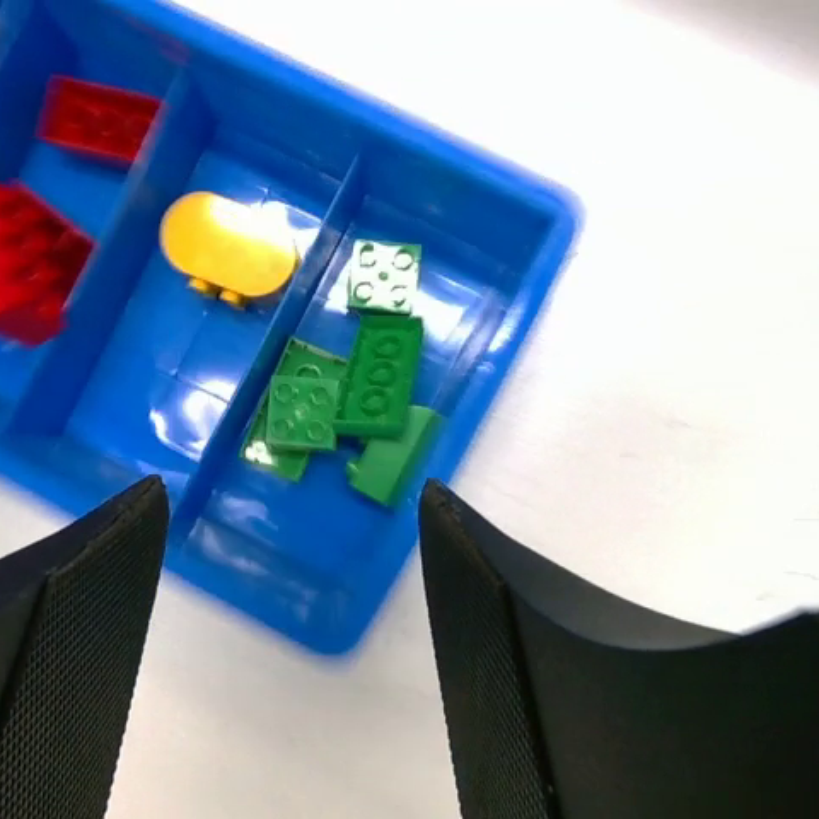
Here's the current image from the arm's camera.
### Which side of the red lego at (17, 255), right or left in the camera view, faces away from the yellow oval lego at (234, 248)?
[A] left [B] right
A

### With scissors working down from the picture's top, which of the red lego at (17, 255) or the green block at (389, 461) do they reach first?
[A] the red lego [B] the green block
A

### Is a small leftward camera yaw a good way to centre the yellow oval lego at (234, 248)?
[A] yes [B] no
A

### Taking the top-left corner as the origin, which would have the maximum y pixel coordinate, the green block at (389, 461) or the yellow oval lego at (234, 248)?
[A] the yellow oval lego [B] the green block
B

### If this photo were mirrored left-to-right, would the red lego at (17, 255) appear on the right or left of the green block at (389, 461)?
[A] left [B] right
B

